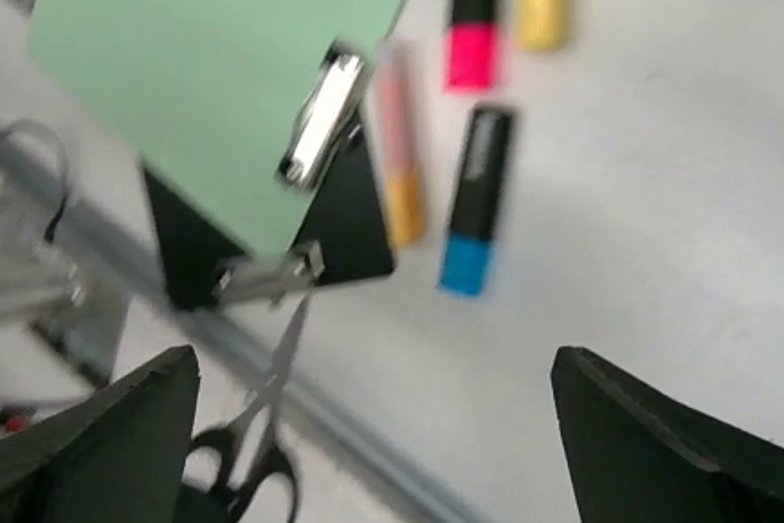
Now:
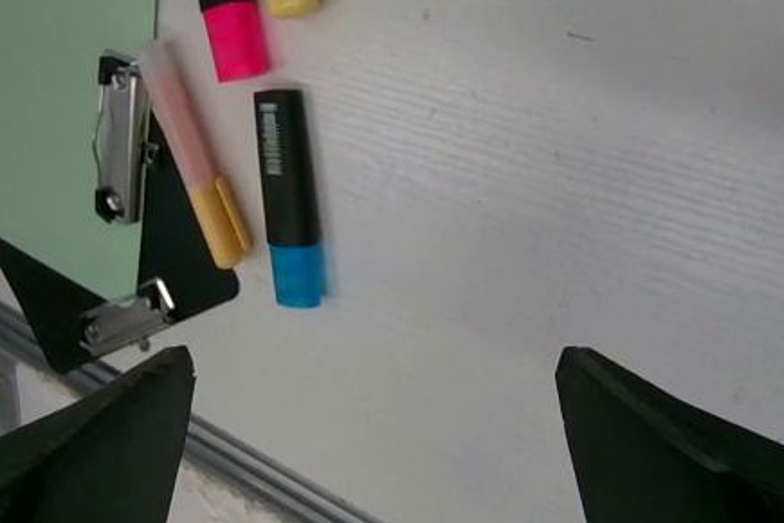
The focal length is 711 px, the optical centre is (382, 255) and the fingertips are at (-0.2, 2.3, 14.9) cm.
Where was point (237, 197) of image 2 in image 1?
[425, 189]
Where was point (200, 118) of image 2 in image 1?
[411, 115]
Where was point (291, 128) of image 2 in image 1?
[500, 142]
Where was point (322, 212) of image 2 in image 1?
[504, 218]
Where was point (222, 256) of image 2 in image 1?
[401, 236]
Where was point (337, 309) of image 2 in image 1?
[495, 303]
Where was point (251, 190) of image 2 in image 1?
[441, 186]
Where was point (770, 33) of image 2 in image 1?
out of view
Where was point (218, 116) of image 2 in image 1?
[430, 117]
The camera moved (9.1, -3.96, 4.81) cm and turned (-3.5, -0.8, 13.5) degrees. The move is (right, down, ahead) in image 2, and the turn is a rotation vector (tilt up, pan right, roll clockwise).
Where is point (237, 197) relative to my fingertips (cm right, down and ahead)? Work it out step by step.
Match in image 1: (425, 189)
Lens distortion: small
With the camera's turn undone = (425, 189) rotated by (3.5, 0.8, -13.5) degrees = (413, 136)
Parallax in x = 413 − 237 = 176 px
Pixels from centre = 413 − 382 = 31 px
Depth = (focal length × move right − pixels from centre × move ahead) ÷ parallax = (711 × 9.1 − 31 × 4.81) ÷ 176 = (6470.1 − 149.11) ÷ 176 = 6320.99 ÷ 176 = 35.9 cm
Right of the camera = (x − centre x) × depth ÷ focal length = (237 − 382) × 35.9 ÷ 711 = -7.3 cm
Down from the camera = (y − centre y) × depth ÷ focal length = (197 − 255) × 35.9 ÷ 711 = -2.9 cm
From the fingertips = (right, down, depth) − fingertips = (-7.3, -2.9, 35.9) − (-0.2, 2.3, 14.9) = (-7.1, -5.2, 21.0) cm
If I closed now, would that point be between the fingertips? no
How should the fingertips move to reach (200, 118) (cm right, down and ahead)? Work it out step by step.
Match in image 1: (411, 115)
Lens distortion: small
With the camera's turn undone = (411, 115) rotated by (3.5, 0.8, -13.5) degrees = (382, 65)
Parallax in x = 382 − 200 = 182 px
Pixels from centre = 382 − 382 = 0 px
Depth = (focal length × move right − pixels from centre × move ahead) ÷ parallax = (711 × 9.1 − 0 × 4.81) ÷ 182 = (6470.1 − 0) ÷ 182 = 6470.1 ÷ 182 = 35.6 cm
Right of the camera = (x − centre x) × depth ÷ focal length = (200 − 382) × 35.6 ÷ 711 = -9.1 cm
Down from the camera = (y − centre y) × depth ÷ focal length = (118 − 255) × 35.6 ÷ 711 = -6.9 cm
From the fingertips = (right, down, depth) − fingertips = (-9.1, -6.9, 35.6) − (-0.2, 2.3, 14.9) = (-8.9, -9.2, 20.7) cm
If I closed now, would that point be between the fingertips? no
